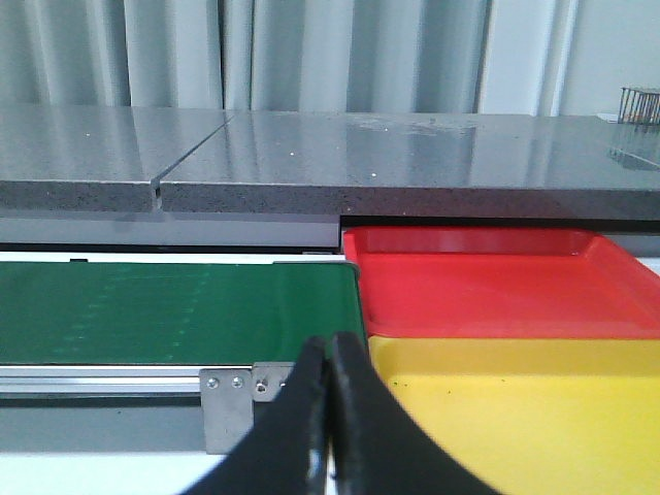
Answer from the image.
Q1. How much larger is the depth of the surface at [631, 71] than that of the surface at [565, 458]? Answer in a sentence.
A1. From the camera, the surface at [631, 71] is more distant than the surface at [565, 458] by 806 millimeters.

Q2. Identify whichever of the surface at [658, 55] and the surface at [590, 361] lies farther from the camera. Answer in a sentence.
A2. Of the surface at [658, 55] and the surface at [590, 361], the one with the larger depth is the surface at [658, 55].

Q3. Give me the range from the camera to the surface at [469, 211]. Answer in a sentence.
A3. In camera coordinates, the surface at [469, 211] has a depth of 617 millimeters.

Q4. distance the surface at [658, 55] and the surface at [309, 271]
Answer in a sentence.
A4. From the surface at [658, 55] to the surface at [309, 271] it is 1105 millimeters.

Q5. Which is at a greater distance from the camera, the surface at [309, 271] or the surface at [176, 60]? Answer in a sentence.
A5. Ranking the surface at [309, 271] and the surface at [176, 60] by depth, the farther comes out as the surface at [176, 60].

